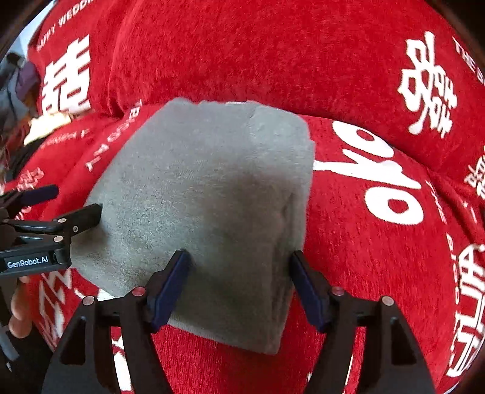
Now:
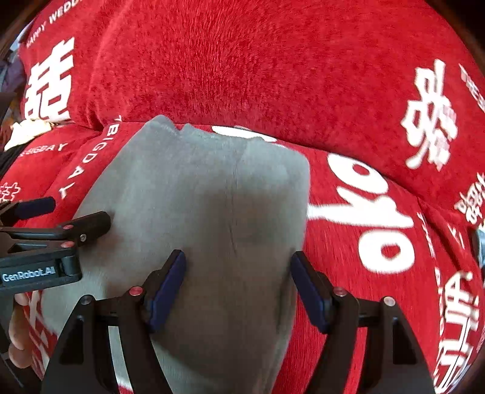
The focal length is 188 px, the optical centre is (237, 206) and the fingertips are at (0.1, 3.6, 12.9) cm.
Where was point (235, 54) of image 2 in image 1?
[241, 38]
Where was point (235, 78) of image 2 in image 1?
[243, 59]
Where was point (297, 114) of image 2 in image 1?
[300, 86]
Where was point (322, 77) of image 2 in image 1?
[318, 52]
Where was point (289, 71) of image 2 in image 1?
[288, 49]
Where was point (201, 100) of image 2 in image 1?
[215, 79]
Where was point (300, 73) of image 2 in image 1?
[299, 50]
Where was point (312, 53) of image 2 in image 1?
[307, 32]
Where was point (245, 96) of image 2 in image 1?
[253, 73]
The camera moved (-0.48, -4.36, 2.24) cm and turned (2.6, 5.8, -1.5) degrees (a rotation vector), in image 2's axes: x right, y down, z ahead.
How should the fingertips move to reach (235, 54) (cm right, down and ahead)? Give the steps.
Same point in image 1: (241, 38)
Lens distortion: too large to triangulate
Depth ≈ 17.0 cm
Right of the camera ≈ -0.3 cm
Down from the camera ≈ -18.3 cm
Offset = (right, down, depth) − fingertips = (-0.3, -18.3, 17.0) − (0.1, 3.6, 12.9) = (-0.4, -21.9, 4.1) cm
Between the fingers? no
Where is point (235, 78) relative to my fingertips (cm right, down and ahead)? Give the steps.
Same point in image 1: (243, 59)
Lens distortion: too large to triangulate
Depth ≈ 19.7 cm
Right of the camera ≈ -0.3 cm
Down from the camera ≈ -16.1 cm
Offset = (right, down, depth) − fingertips = (-0.3, -16.1, 19.7) − (0.1, 3.6, 12.9) = (-0.4, -19.7, 6.8) cm
Between the fingers? no
